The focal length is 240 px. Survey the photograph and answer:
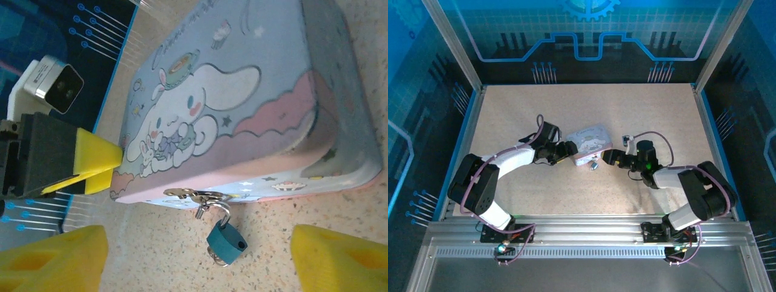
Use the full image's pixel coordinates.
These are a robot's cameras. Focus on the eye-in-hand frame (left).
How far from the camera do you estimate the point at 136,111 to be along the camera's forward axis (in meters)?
0.201

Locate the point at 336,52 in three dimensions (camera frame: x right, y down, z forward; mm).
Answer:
(64, -43, 107)

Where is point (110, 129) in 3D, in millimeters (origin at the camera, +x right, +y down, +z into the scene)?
(-189, -42, 533)

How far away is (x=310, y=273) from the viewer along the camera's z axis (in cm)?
8.0

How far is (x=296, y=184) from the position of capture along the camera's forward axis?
0.369 ft

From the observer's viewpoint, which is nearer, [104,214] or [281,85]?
[281,85]

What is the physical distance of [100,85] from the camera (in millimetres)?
720

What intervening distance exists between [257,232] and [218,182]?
71mm

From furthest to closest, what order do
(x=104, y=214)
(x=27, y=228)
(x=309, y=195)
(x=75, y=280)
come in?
(x=27, y=228) > (x=104, y=214) > (x=309, y=195) > (x=75, y=280)

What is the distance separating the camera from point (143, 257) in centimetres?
26.6

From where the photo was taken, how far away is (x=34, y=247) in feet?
0.238

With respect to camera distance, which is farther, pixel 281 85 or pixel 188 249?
pixel 188 249

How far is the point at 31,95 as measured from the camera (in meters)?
0.218

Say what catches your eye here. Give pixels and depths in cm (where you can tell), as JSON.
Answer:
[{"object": "metal hasp", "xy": [191, 195], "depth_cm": 14.1}, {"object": "small teal padlock", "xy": [226, 240], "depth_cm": 15.4}, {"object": "small metal ring", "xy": [218, 261]}]

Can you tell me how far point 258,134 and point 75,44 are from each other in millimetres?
744

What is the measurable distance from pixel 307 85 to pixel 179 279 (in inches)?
7.75

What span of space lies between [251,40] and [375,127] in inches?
3.21

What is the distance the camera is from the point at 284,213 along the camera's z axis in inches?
5.92
